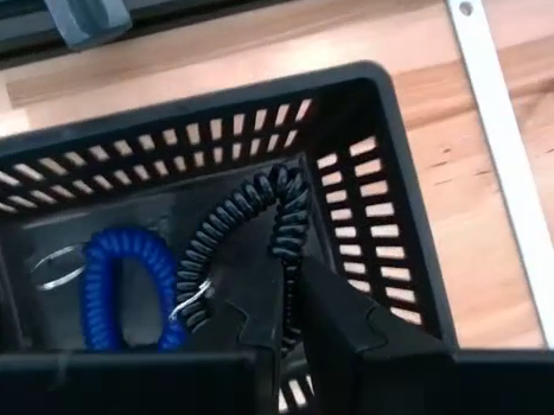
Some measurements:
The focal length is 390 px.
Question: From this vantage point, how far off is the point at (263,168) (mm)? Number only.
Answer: 163

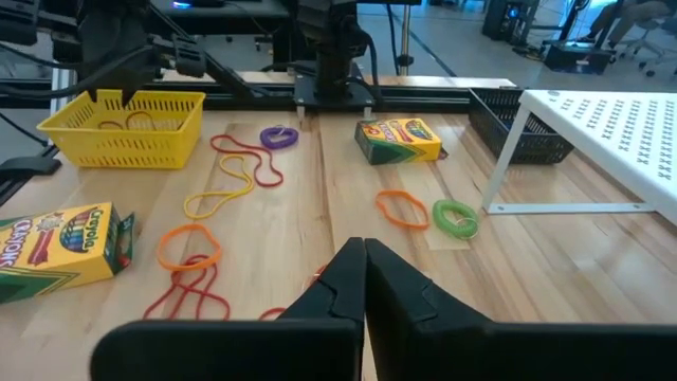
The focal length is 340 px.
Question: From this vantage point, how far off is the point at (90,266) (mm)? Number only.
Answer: 271

